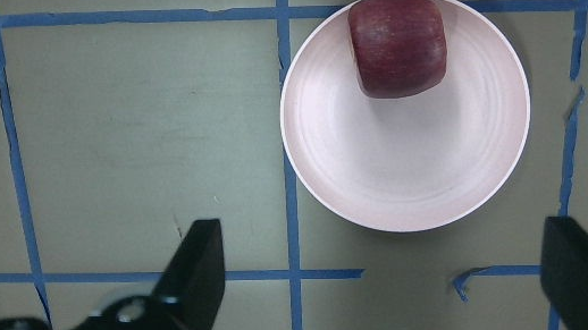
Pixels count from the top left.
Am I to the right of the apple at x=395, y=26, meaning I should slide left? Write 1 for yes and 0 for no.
0
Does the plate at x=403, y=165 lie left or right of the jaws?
right
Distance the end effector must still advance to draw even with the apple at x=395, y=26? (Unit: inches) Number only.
8.3
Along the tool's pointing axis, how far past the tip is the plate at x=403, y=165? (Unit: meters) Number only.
0.287
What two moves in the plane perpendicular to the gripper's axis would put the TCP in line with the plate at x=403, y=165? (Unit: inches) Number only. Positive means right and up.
1.3, -2.9
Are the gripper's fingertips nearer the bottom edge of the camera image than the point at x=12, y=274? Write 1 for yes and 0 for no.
0
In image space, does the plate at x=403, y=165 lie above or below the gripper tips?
above
